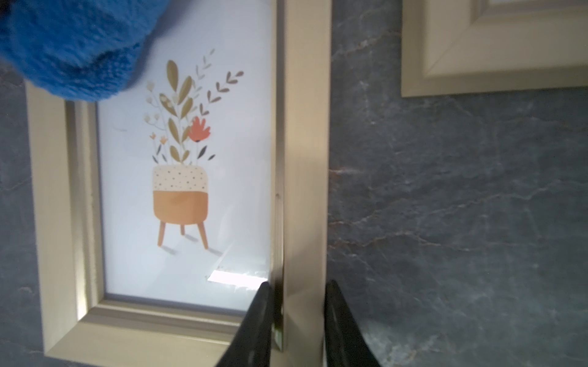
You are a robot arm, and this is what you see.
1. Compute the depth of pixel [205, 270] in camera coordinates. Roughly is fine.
0.11 m.
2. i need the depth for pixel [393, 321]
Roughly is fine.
0.10 m or so.
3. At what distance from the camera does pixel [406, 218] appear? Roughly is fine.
0.09 m or so.
